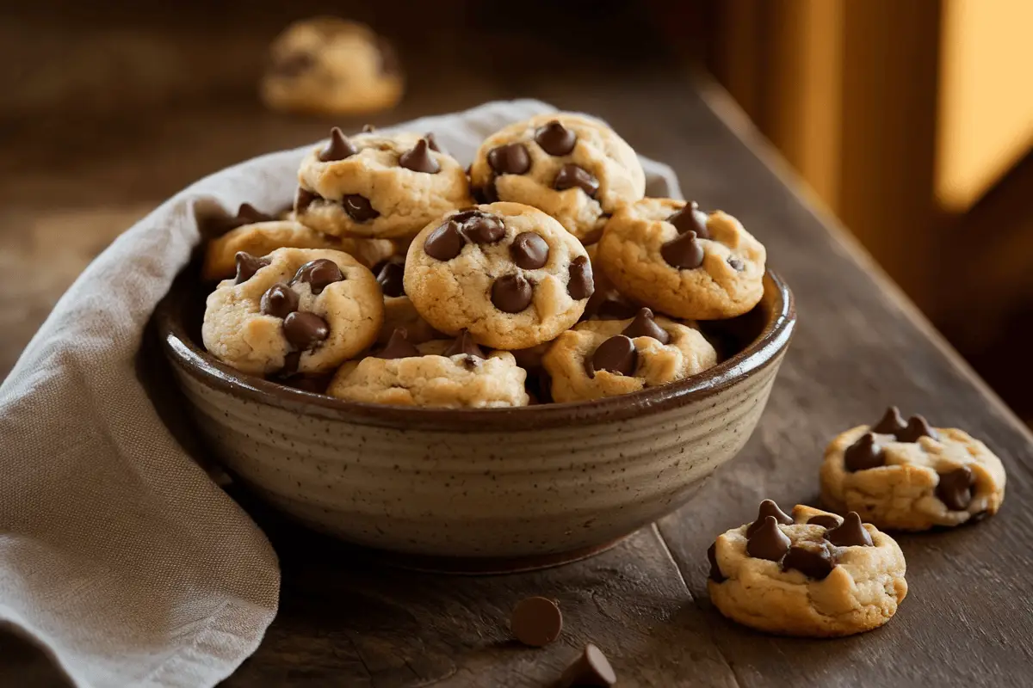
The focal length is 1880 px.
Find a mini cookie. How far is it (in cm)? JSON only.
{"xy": [806, 574], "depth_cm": 47.7}
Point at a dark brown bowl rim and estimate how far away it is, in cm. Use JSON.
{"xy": [485, 419], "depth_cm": 45.8}
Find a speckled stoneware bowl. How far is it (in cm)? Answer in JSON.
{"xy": [475, 450], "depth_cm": 46.2}
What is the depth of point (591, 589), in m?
0.499
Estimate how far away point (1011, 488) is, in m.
0.549
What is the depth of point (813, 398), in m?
0.611
